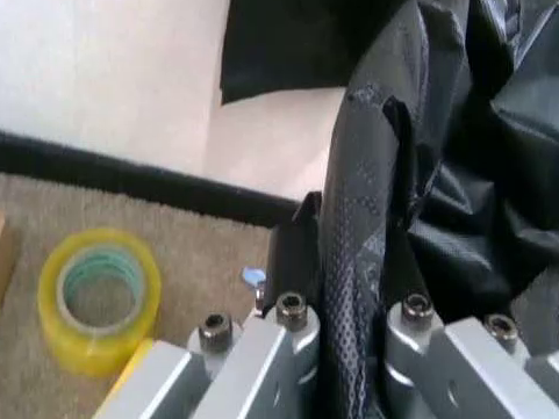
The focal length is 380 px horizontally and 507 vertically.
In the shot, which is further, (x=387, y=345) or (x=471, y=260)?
(x=471, y=260)

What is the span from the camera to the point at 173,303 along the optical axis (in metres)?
0.486

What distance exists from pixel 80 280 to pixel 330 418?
0.427 m

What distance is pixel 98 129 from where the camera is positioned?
1.501ft

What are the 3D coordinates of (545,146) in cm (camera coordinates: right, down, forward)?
(11.0, -1.9, 14.9)

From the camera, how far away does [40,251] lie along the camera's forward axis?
1.494ft

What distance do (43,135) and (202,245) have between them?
0.216m

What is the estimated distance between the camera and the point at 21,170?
47.8 centimetres

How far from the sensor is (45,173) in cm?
48.6

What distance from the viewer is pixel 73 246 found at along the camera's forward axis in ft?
1.416

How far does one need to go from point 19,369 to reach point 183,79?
28.2 centimetres

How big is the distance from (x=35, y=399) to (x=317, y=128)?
1.259 feet

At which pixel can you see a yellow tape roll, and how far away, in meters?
[99,297], 0.452 meters

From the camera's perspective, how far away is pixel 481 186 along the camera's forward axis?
157 mm

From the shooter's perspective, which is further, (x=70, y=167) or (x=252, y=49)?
(x=70, y=167)

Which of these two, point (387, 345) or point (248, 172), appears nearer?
point (387, 345)

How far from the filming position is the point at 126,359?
0.411 metres

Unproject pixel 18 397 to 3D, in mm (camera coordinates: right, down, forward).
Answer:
(-258, 139, 379)
